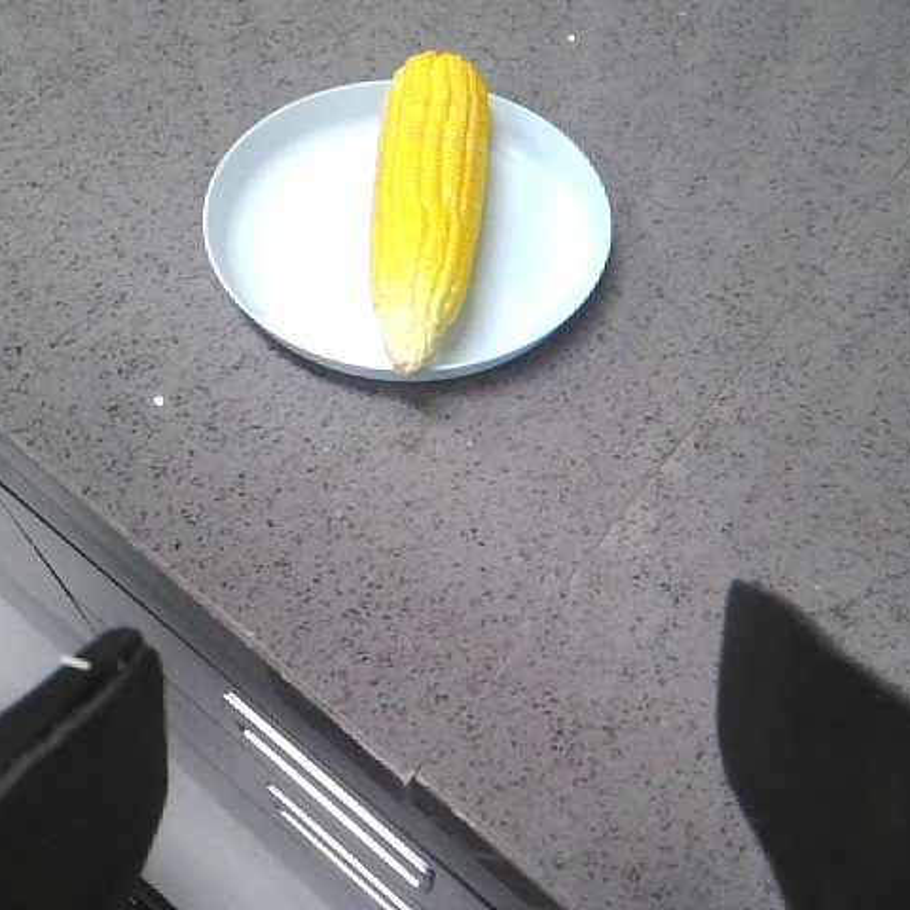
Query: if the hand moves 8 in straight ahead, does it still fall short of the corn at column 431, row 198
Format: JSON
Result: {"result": true}
